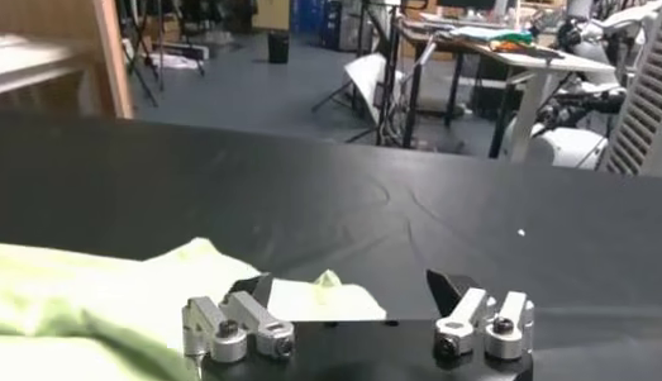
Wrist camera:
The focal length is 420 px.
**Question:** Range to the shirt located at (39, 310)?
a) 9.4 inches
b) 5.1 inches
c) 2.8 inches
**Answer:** a

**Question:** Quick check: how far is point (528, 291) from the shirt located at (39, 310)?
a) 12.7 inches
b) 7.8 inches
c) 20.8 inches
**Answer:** a

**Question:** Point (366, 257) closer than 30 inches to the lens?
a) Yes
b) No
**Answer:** a

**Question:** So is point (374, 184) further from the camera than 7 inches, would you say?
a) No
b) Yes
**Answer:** b

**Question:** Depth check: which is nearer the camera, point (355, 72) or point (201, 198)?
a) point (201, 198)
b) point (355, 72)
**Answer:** a

